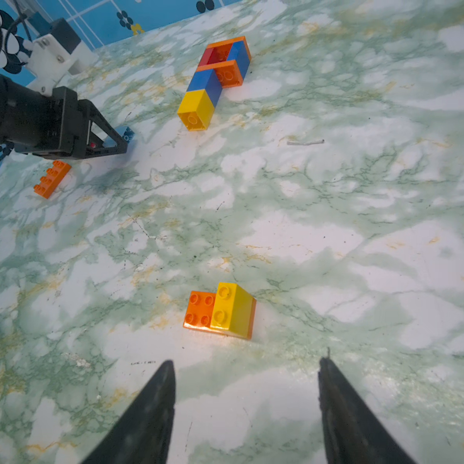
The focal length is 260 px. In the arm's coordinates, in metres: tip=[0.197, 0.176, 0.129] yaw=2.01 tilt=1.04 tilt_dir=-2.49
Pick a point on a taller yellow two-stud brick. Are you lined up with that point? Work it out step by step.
Taller yellow two-stud brick: at (234, 310)
Spot straight below the gripper: (300, 386)
Error right in the picture: about -0.037 m
Error up in the picture: about 0.044 m
Picture right, in the arm's axes = (cos(yaw), sin(yaw)) = (cos(2.01), sin(2.01)) = (-0.425, 0.905)
Picture up, in the arm's axes = (-sin(yaw), cos(yaw)) = (-0.905, -0.425)
Move = error right * picture right + error up * picture up = -0.037 * (-0.425, 0.905) + 0.044 * (-0.905, -0.425) = (-0.024, -0.052) m
Target = tip + move = (0.197, 0.176) + (-0.024, -0.052) = (0.173, 0.124) m
Length of the move = sqrt((-0.024)^2 + (-0.052)^2) = 0.057 m
Lined up (within 0.02 m)? 0.057 >= 0.02, so no
